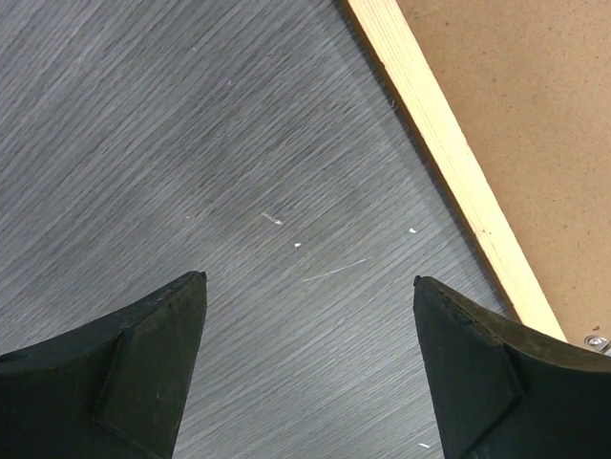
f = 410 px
**Question:** Checking: how far is the spot at pixel (169, 404) from my camera right now? I need it in inches.
**Answer:** Roughly 4.4 inches from the viewpoint.

**Question:** The spot at pixel (13, 98) and the spot at pixel (11, 277): which is further from the camera?
**Answer:** I think the spot at pixel (11, 277).

**Question:** Assess if the spot at pixel (426, 36) is at a larger distance from the camera than the spot at pixel (325, 264). (Y/N)
**Answer:** N.

**Question:** which of the spot at pixel (412, 333) and the spot at pixel (134, 70) does the camera see from farther away
**Answer:** The spot at pixel (412, 333), it's more distant.

**Question:** How far are the spot at pixel (426, 36) and the spot at pixel (11, 277) from each other? I need it in inches.
**Answer:** My estimate is 8.9 inches.

**Question:** How far is the spot at pixel (412, 333) located from the spot at pixel (134, 70)? I need it in inches.
**Answer:** My estimate is 7.2 inches.

**Question:** What's the straight distance from the spot at pixel (169, 404) over to the spot at pixel (325, 264)? I need it in inches.
**Answer:** I get 4.2 inches.

